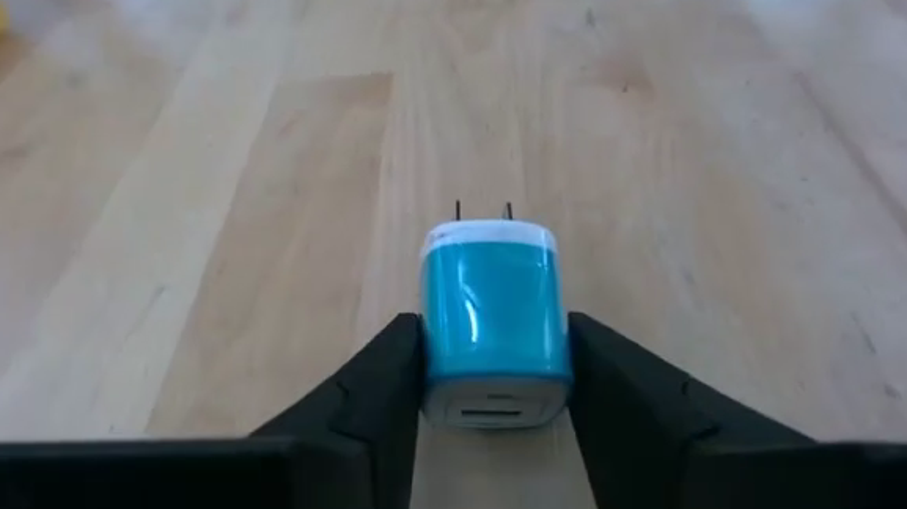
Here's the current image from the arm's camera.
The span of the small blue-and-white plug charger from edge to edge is 0.027 meters.
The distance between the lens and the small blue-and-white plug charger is 0.095 meters.
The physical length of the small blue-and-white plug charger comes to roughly 0.042 meters.
